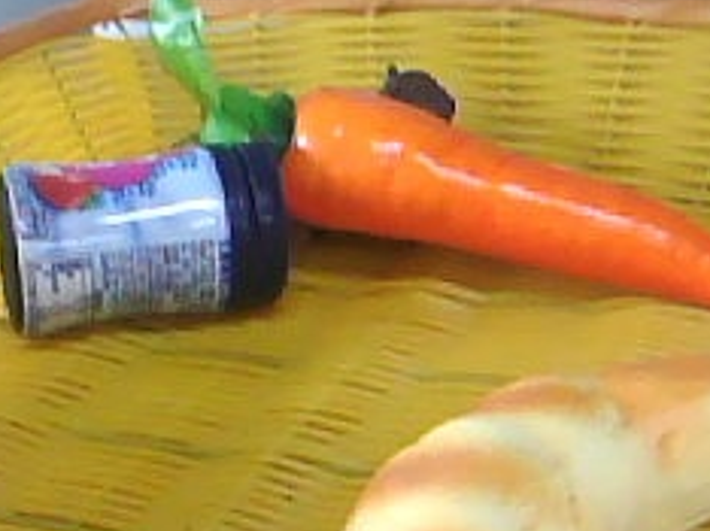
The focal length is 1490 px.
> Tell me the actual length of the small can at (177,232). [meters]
It comes to about 0.080 meters.
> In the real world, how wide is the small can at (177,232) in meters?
It's about 0.043 meters across.
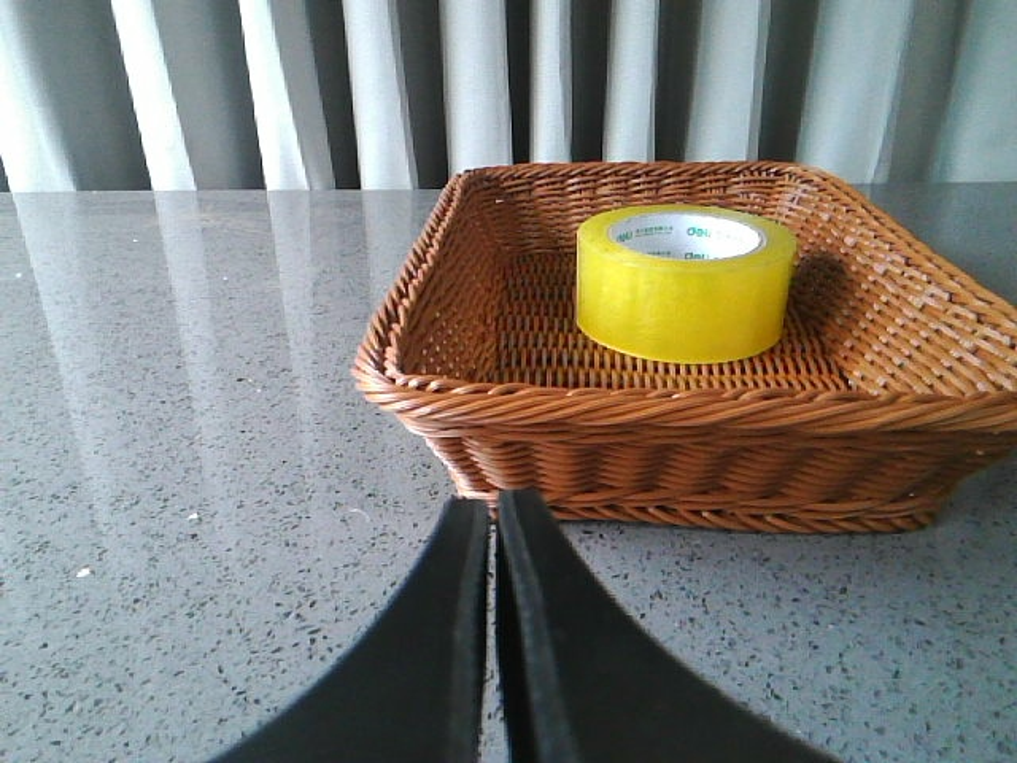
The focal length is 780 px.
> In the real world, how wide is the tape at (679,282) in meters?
It's about 0.107 meters across.
